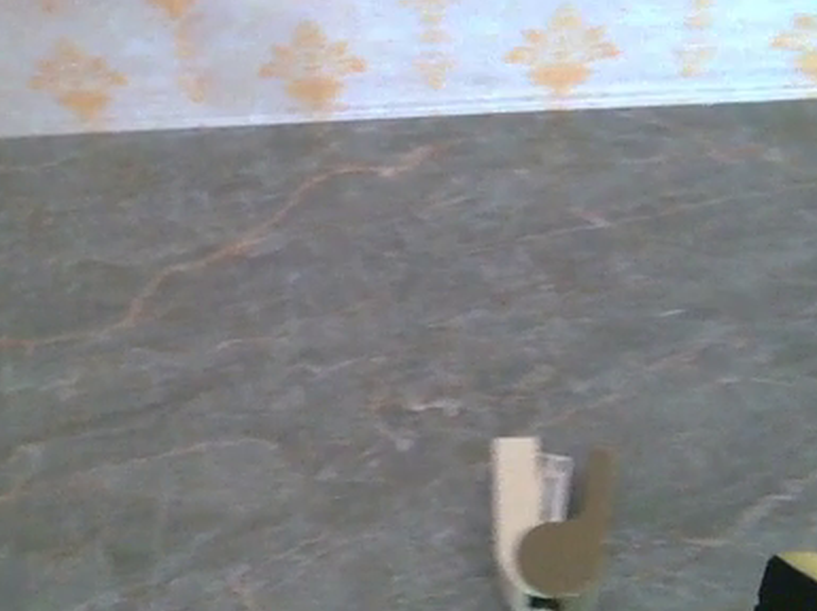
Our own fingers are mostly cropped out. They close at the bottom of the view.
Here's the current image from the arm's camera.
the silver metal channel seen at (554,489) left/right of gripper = right
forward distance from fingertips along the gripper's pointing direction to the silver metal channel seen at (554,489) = 16.1 cm
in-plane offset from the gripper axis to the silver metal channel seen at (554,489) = right 6.7 cm / down 11.5 cm
